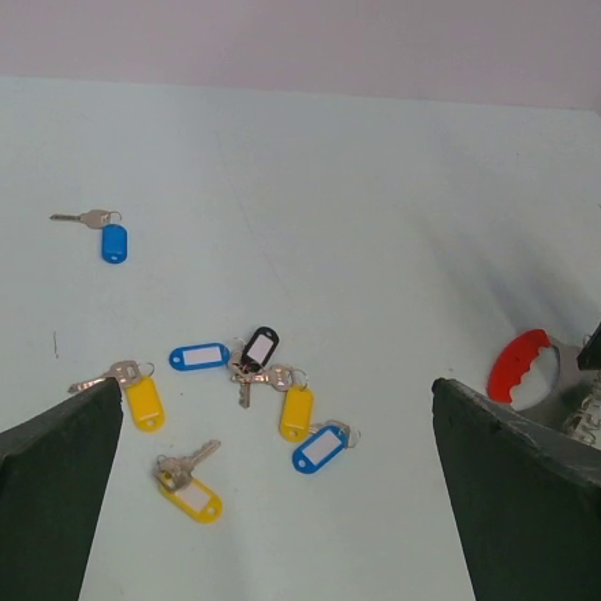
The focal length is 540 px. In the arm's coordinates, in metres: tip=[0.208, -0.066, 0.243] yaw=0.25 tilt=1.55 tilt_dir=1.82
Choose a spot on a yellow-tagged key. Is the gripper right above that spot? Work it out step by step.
Yellow-tagged key: at (196, 497)
Spot straight below the gripper: (202, 590)
Offset right in the image ~ -0.010 m
Offset up in the image ~ 0.057 m
Image right, in the arm's axes = (cos(yaw), sin(yaw)) = (cos(0.25), sin(0.25)) = (0.969, 0.247)
Image up, in the arm's axes = (-sin(yaw), cos(yaw)) = (-0.247, 0.969)
Move = offset right * image right + offset up * image up = -0.010 * (0.969, 0.247) + 0.057 * (-0.247, 0.969) = (-0.024, 0.053) m
Target = tip + move = (0.208, -0.066) + (-0.024, 0.053) = (0.184, -0.013) m
Distance to move = sqrt((-0.024)**2 + 0.053**2) = 0.058 m
Lined up (within 0.02 m)? 0.058 >= 0.02, so no
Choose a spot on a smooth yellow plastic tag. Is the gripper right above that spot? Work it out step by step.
Smooth yellow plastic tag: at (298, 400)
Spot straight below the gripper: (202, 590)
Offset right in the image ~ 0.063 m
Offset up in the image ~ 0.140 m
Image right, in the arm's axes = (cos(yaw), sin(yaw)) = (cos(0.25), sin(0.25)) = (0.969, 0.247)
Image up, in the arm's axes = (-sin(yaw), cos(yaw)) = (-0.247, 0.969)
Move = offset right * image right + offset up * image up = 0.063 * (0.969, 0.247) + 0.140 * (-0.247, 0.969) = (0.026, 0.151) m
Target = tip + move = (0.208, -0.066) + (0.026, 0.151) = (0.234, 0.085) m
Distance to move = sqrt(0.026**2 + 0.151**2) = 0.153 m
Lined up (within 0.02 m)? 0.153 >= 0.02, so no
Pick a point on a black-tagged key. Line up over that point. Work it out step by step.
Black-tagged key: at (258, 350)
Spot straight below the gripper: (202, 590)
Offset right in the image ~ 0.029 m
Offset up in the image ~ 0.182 m
Image right, in the arm's axes = (cos(yaw), sin(yaw)) = (cos(0.25), sin(0.25)) = (0.969, 0.247)
Image up, in the arm's axes = (-sin(yaw), cos(yaw)) = (-0.247, 0.969)
Move = offset right * image right + offset up * image up = 0.029 * (0.969, 0.247) + 0.182 * (-0.247, 0.969) = (-0.017, 0.184) m
Target = tip + move = (0.208, -0.066) + (-0.017, 0.184) = (0.191, 0.118) m
Distance to move = sqrt((-0.017)**2 + 0.184**2) = 0.185 m
Already lined up (within 0.02 m)? 0.185 >= 0.02, so no
